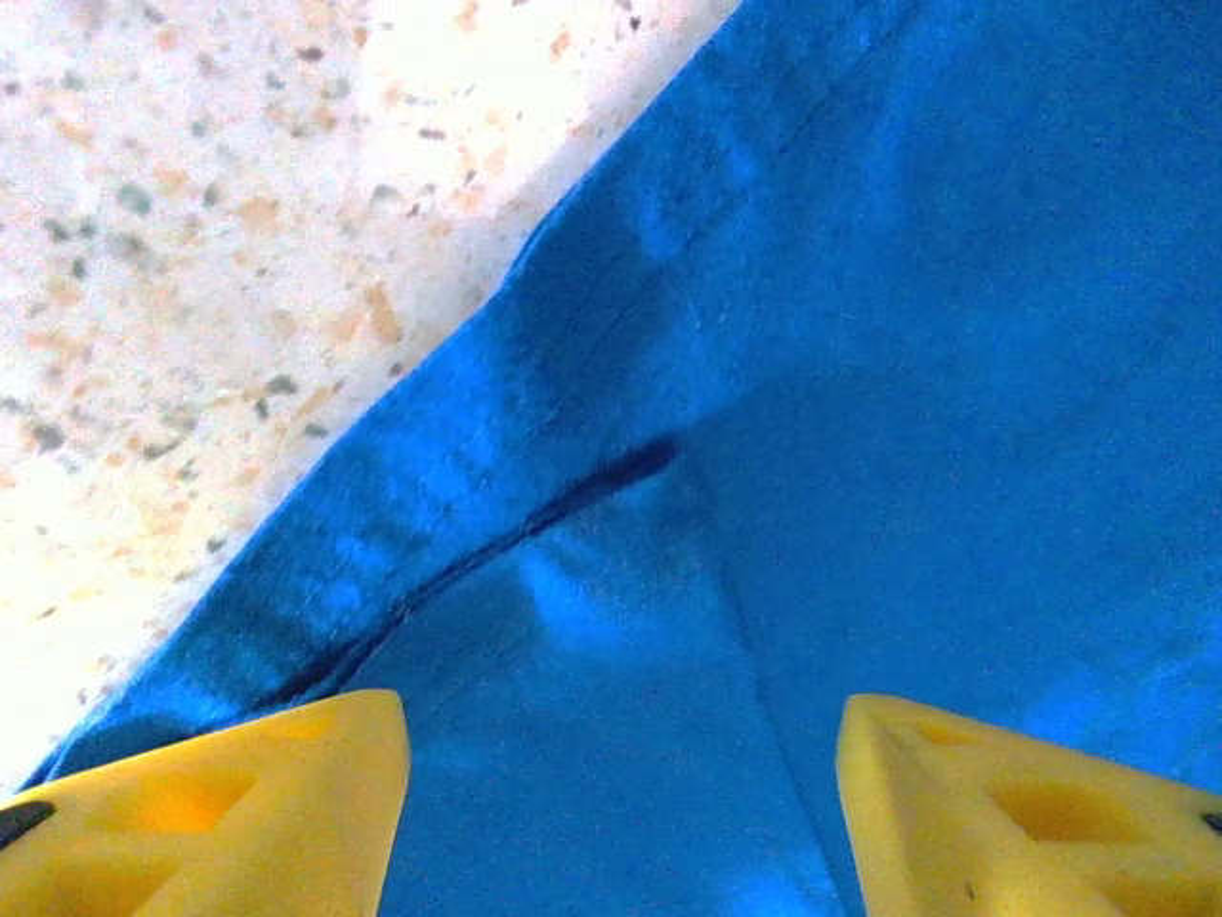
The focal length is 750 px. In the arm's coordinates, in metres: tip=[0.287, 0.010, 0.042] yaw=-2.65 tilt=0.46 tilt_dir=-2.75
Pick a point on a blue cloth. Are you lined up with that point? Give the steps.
Blue cloth: pixel (829, 409)
Where the gripper would land: (539, 594)
Gap right in the picture ≈ 0.054 m
Gap up in the picture ≈ 0.020 m
Picture right, in the arm's axes = (cos(yaw), sin(yaw)) = (cos(-2.65), sin(-2.65)) = (-0.882, -0.472)
Picture up, in the arm's axes = (-sin(yaw), cos(yaw)) = (0.472, -0.882)
Move = gap right * picture right + gap up * picture up = 0.054 * (-0.882, -0.472) + 0.020 * (0.472, -0.882) = (-0.038, -0.043) m
Target = tip + move = (0.287, 0.010) + (-0.038, -0.043) = (0.249, -0.033) m
Length of the move = sqrt((-0.038)^2 + (-0.043)^2) = 0.057 m
Lined up (within 0.02 m)? 0.057 >= 0.02, so no
